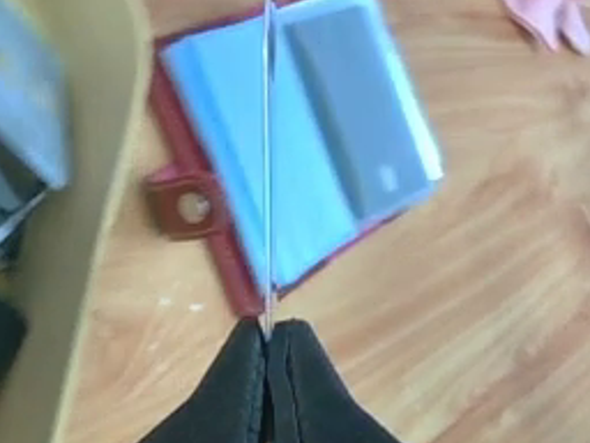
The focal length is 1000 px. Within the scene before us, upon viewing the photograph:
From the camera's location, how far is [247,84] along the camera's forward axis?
37.0cm

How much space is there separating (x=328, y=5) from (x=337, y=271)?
0.373 ft

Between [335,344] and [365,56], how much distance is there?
0.127 meters

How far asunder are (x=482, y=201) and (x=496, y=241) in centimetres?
2.2

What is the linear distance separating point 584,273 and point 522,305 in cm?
9.3

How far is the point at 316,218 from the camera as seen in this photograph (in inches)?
15.23

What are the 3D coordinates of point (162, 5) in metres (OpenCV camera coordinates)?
(-0.048, -0.078, 0.358)

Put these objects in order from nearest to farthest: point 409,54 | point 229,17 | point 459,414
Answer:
1. point 229,17
2. point 459,414
3. point 409,54

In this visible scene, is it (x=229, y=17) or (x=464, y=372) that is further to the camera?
(x=464, y=372)

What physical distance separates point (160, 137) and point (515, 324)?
0.842 ft

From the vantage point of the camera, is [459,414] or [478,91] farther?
[478,91]

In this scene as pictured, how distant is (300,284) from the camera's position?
386mm

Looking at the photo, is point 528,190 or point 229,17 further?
point 528,190

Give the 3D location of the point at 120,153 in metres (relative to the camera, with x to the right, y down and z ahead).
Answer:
(-0.047, -0.018, 0.266)

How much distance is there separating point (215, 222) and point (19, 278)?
0.287 ft

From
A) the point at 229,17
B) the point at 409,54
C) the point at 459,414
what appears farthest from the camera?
the point at 409,54

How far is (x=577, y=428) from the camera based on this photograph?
1.822ft

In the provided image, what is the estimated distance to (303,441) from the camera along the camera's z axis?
0.302 feet

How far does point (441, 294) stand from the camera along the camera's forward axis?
1.542ft

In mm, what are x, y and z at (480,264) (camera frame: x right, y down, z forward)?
(94, 22, 507)

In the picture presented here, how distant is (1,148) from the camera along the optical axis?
245 millimetres

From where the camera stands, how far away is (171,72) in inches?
13.54

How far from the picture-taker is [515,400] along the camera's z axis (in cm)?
50.6
